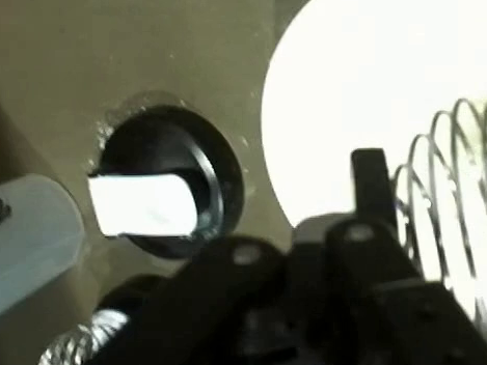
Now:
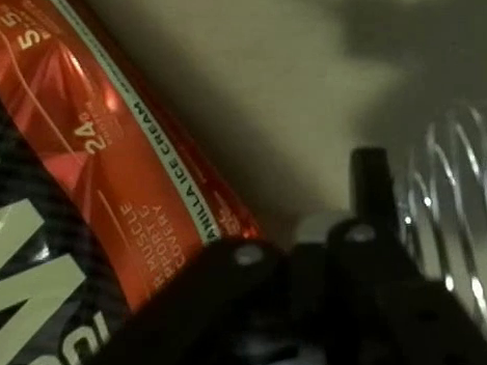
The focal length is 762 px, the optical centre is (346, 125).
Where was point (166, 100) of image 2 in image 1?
out of view
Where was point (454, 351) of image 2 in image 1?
on the gripper
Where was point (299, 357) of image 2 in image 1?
on the gripper
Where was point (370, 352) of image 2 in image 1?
on the gripper
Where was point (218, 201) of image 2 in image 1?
out of view
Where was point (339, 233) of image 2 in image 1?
on the gripper
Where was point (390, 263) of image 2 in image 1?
on the gripper
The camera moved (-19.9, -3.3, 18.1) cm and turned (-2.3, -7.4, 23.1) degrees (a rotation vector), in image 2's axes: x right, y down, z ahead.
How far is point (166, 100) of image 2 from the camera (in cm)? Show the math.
Same point in image 1: out of view, so can't triangulate
Estimated depth: about 38.6 cm
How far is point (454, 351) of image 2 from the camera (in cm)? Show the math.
Same point in image 1: it moves with the camera, so can't triangulate
Estimated depth: about 9.0 cm
